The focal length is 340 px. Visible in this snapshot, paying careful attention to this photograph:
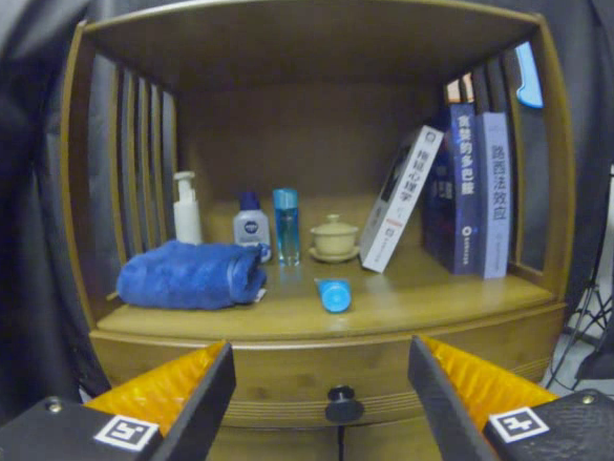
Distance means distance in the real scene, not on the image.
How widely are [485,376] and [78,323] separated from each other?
960 millimetres

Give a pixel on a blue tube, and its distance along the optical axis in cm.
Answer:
(335, 296), 37.8 cm

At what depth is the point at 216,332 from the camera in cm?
32.7

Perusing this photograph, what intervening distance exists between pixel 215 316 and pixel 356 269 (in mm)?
247

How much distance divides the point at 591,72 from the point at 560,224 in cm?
88.2

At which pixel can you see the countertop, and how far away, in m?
(419,300), 0.382 m

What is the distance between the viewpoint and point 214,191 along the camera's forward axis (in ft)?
2.158

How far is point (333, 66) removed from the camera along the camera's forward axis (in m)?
0.511

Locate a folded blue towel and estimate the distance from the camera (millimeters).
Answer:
(190,276), 366 millimeters

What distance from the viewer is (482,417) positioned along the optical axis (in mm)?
78

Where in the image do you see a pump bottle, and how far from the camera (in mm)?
(186,208), 541 mm

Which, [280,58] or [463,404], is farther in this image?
[280,58]

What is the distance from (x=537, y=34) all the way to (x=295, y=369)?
20.90 inches

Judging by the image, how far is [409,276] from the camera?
474mm

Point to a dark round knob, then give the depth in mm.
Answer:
(344, 402), 303 mm

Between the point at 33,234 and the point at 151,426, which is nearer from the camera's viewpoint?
the point at 151,426

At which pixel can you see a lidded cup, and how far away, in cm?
[335,238], 55.5 cm

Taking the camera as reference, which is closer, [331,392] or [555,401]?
[555,401]

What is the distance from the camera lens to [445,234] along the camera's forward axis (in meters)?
0.492

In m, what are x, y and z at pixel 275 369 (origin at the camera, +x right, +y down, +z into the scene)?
(-0.032, 0.157, 0.314)

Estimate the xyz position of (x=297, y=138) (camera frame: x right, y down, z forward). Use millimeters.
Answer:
(-19, -204, 644)

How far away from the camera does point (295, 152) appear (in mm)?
649

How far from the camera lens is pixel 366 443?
12.52 inches
